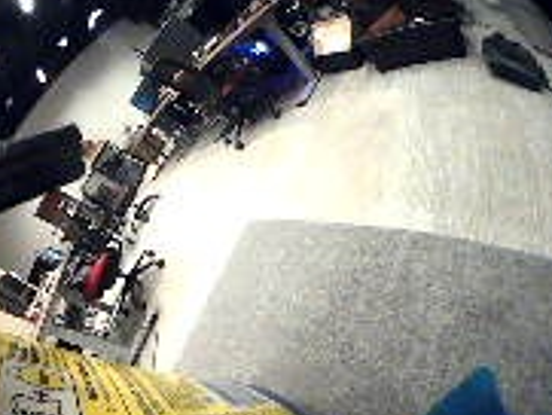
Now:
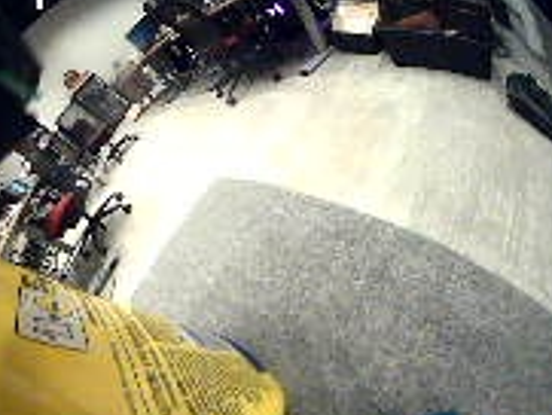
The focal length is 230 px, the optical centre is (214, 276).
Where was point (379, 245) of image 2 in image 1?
[402, 251]
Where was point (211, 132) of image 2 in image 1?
[229, 180]
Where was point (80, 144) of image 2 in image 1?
[107, 209]
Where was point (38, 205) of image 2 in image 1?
[74, 270]
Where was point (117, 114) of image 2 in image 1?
[136, 175]
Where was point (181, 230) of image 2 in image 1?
[224, 274]
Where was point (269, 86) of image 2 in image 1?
[272, 125]
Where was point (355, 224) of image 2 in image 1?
[376, 239]
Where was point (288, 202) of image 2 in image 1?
[314, 233]
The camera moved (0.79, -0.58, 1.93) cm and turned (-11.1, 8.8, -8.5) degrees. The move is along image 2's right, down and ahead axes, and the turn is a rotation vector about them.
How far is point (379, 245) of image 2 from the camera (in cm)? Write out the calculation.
Match in image 1: (402, 251)
Lens distortion: too large to triangulate
Estimated depth ≈ 10.0 cm
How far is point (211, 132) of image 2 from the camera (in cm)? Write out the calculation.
Match in image 1: (229, 180)
Lens distortion: too large to triangulate
Estimated depth ≈ 152.0 cm
